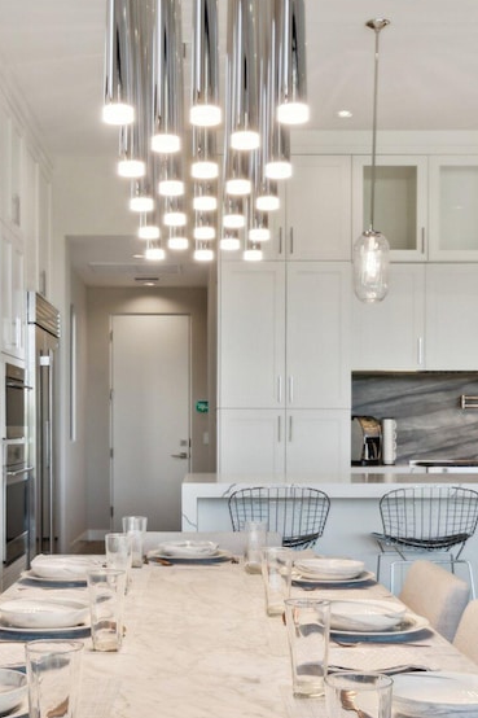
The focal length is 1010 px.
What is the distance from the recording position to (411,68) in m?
4.91

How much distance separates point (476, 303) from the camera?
20.5 feet

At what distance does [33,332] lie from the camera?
5696 millimetres

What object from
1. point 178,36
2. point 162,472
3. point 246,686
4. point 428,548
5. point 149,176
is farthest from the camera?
point 162,472

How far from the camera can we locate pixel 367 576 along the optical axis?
100 inches

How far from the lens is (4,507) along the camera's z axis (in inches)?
189

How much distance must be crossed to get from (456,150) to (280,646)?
495 centimetres

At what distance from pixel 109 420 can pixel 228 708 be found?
8.07 m

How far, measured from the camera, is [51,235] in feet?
21.5

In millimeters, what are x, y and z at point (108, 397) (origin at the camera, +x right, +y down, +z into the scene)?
(-1227, 359, 9425)

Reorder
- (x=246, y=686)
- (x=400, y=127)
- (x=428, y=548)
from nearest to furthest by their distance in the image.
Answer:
1. (x=246, y=686)
2. (x=428, y=548)
3. (x=400, y=127)

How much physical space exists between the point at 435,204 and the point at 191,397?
384 centimetres

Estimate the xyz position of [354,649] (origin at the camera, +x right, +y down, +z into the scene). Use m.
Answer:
(0.20, 0.50, 1.73)

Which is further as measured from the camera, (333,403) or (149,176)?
(333,403)

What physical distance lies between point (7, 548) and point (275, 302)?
2286 millimetres

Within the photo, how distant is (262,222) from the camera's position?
3.19m

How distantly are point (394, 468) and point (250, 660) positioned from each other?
14.1 feet

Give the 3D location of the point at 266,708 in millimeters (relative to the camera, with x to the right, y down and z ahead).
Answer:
(38, 491, 1422)

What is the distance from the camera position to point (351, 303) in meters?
6.21

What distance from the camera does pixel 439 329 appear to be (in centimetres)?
626

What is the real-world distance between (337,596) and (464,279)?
4.29m

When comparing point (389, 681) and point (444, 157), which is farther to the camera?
point (444, 157)

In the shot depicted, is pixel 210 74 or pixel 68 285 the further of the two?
pixel 68 285
